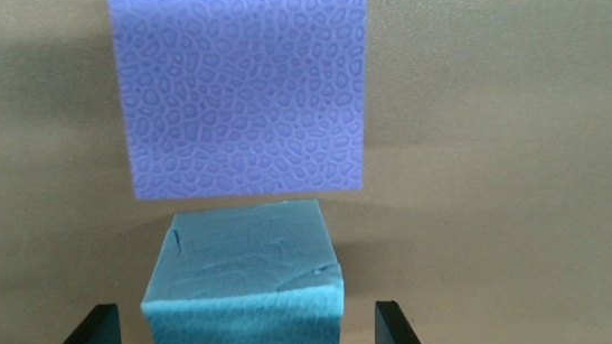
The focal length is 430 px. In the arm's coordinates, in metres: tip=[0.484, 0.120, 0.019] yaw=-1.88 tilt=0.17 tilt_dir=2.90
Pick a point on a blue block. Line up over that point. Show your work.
Blue block: pixel (243, 305)
Going straight down, the gripper lands at: (248, 313)
Gap right in the image ≈ 0.001 m
Gap up in the image ≈ 0.028 m
Image right, in the arm's axes = (cos(yaw), sin(yaw)) = (cos(-1.88), sin(-1.88)) = (-0.304, -0.953)
Image up, in the arm's axes = (-sin(yaw), cos(yaw)) = (0.953, -0.304)
Move = gap right × image right + gap up × image up = 0.001 × (-0.304, -0.953) + 0.028 × (0.953, -0.304) = (0.026, -0.009) m
Goal = tip + move = (0.484, 0.120) + (0.026, -0.009) = (0.510, 0.111) m
Distance to move = √(0.026² + (-0.009)²) = 0.028 m
Lined up to begin with (within 0.02 m)? 0.028 ≥ 0.02, so no
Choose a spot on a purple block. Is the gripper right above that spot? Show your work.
Purple block: pixel (241, 44)
Going straight down, the gripper lands at: (248, 313)
Gap right in the image ≈ -0.002 m
Gap up in the image ≈ 0.097 m
Image right, in the arm's axes = (cos(yaw), sin(yaw)) = (cos(-1.88), sin(-1.88)) = (-0.304, -0.953)
Image up, in the arm's axes = (-sin(yaw), cos(yaw)) = (0.953, -0.304)
Move = gap right × image right + gap up × image up = -0.002 × (-0.304, -0.953) + 0.097 × (0.953, -0.304) = (0.093, -0.028) m
Goal = tip + move = (0.484, 0.120) + (0.093, -0.028) = (0.577, 0.092) m
Distance to move = √(0.093² + (-0.028)²) = 0.097 m
Lined up (within 0.02 m)? 0.097 ≥ 0.02, so no
